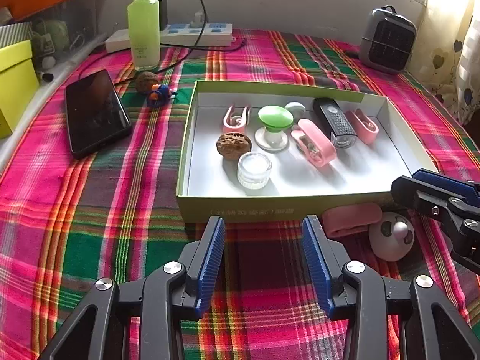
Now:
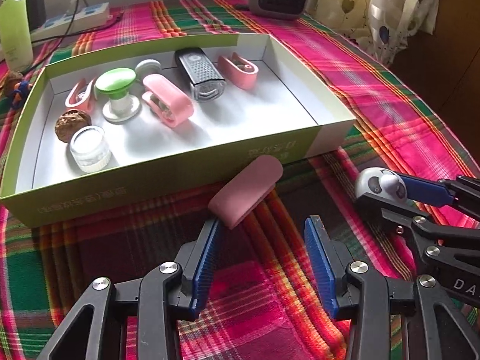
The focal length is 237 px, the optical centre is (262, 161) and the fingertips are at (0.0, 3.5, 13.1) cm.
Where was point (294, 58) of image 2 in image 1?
[402, 121]
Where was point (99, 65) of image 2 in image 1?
[249, 94]
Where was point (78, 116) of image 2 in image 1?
[245, 140]
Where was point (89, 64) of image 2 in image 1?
[240, 90]
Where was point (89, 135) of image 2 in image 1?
[257, 160]
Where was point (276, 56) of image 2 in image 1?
[390, 118]
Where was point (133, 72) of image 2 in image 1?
[290, 113]
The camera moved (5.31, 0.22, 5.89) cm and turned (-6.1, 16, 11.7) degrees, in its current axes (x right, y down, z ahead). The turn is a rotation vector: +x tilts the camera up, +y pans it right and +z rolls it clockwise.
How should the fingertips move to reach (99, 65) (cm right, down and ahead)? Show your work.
Match in image 1: (249, 94)
Lens distortion: too large to triangulate
Depth ≈ 17.3 cm
Right of the camera ≈ -15.6 cm
Down from the camera ≈ -9.2 cm
Offset = (right, down, depth) − fingertips = (-15.6, -9.2, 17.3) − (0.0, 3.5, 13.1) = (-15.6, -12.7, 4.2) cm
Between the fingers? no
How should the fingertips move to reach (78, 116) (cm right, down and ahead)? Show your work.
Match in image 1: (245, 140)
Lens distortion: too large to triangulate
Depth ≈ 12.5 cm
Right of the camera ≈ -12.7 cm
Down from the camera ≈ -3.1 cm
Offset = (right, down, depth) − fingertips = (-12.7, -3.1, 12.5) − (0.0, 3.5, 13.1) = (-12.7, -6.6, -0.6) cm
Between the fingers? no
